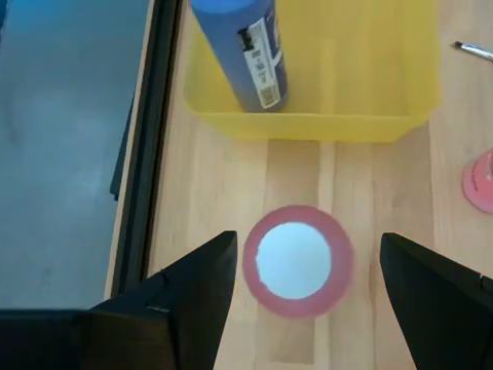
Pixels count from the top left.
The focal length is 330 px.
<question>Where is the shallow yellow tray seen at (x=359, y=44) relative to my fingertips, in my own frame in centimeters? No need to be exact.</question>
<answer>Reaching the shallow yellow tray seen at (x=359, y=44) means the fingers travel 7 centimeters right, 8 centimeters up and 24 centimeters forward.</answer>
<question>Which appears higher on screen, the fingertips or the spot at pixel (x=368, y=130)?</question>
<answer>The spot at pixel (x=368, y=130) is higher in the image.</answer>
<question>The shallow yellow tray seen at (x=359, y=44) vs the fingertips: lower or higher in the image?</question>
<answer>The shallow yellow tray seen at (x=359, y=44) is higher in the image.</answer>
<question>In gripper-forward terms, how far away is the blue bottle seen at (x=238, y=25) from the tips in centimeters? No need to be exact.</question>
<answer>Along where the gripper points, the separation between its tips and the blue bottle seen at (x=238, y=25) is 11 centimeters.</answer>
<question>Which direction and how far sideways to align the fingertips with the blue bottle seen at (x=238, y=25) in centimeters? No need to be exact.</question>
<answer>In the left-right direction, the blue bottle seen at (x=238, y=25) is displaced from the claw by 3 centimeters left.</answer>
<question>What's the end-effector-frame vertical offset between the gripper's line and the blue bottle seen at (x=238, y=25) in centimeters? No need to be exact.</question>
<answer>In the wrist view, the vertical jog that puts the tool tip in line with the blue bottle seen at (x=238, y=25) is 8 centimeters up.</answer>
